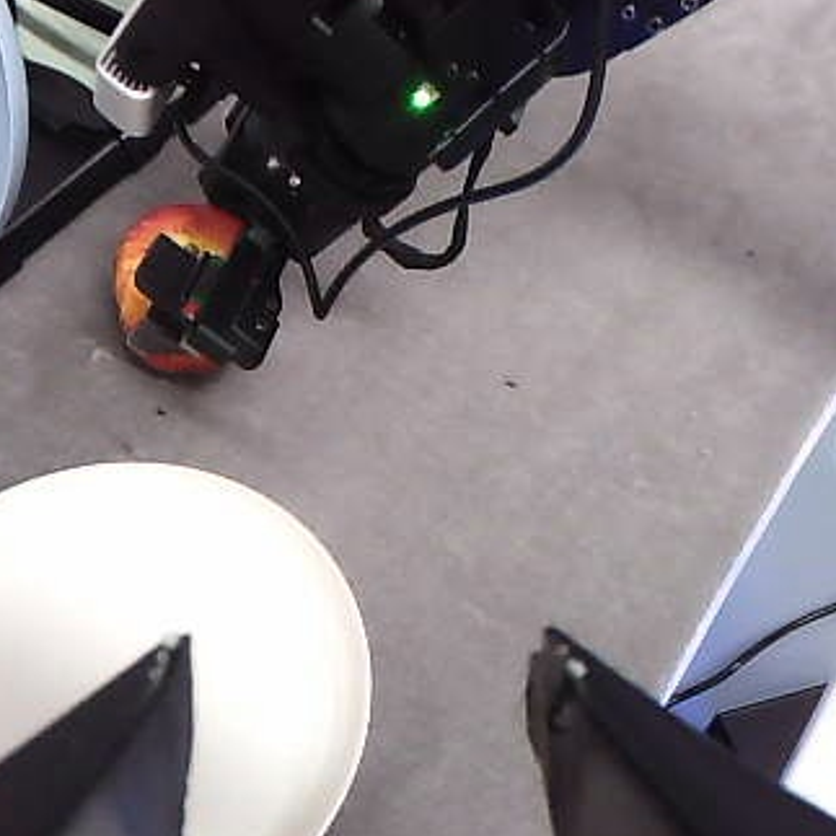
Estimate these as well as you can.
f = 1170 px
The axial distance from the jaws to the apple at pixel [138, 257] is 413 millimeters.
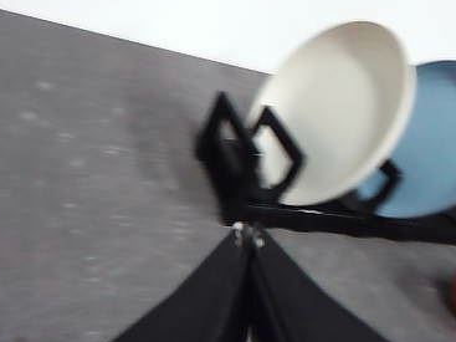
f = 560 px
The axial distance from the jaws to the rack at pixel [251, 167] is 340 millimeters.
